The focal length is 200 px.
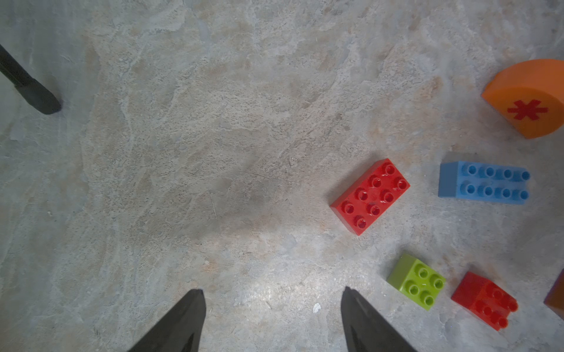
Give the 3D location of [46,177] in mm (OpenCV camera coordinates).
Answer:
(-212, -7, 182)

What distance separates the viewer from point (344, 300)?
0.296 feet

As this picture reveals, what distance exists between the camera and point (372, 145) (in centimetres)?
19.1

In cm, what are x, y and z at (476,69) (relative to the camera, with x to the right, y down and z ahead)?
(19.8, -10.7, 19.3)

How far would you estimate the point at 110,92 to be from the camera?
18.5cm

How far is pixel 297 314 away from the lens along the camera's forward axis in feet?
0.607

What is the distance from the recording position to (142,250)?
0.183 meters

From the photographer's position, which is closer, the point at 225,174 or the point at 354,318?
the point at 354,318

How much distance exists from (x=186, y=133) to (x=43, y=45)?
0.506 ft

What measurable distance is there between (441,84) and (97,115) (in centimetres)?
33.2

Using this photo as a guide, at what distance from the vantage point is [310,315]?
0.609 ft

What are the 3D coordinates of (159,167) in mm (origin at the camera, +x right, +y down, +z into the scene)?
(-108, -16, 185)

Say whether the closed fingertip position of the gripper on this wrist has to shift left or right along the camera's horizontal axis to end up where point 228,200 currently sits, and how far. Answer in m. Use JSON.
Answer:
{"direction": "left", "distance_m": 0.043}

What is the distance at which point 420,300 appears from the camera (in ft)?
0.565

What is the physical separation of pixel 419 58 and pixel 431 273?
19.1cm

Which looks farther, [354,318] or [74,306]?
[74,306]

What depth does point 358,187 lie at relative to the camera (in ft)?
0.565

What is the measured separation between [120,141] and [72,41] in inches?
3.94

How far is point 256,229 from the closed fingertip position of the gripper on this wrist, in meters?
0.093

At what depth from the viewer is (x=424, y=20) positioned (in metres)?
0.193

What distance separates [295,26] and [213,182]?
0.163 metres

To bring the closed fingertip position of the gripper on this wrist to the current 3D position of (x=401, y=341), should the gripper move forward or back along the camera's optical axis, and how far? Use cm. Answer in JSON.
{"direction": "back", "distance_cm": 3.5}

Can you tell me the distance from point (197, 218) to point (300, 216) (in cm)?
9.7

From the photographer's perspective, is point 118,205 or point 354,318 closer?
point 354,318

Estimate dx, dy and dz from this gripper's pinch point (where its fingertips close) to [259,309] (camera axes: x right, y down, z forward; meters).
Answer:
(-0.014, 0.058, 0.089)
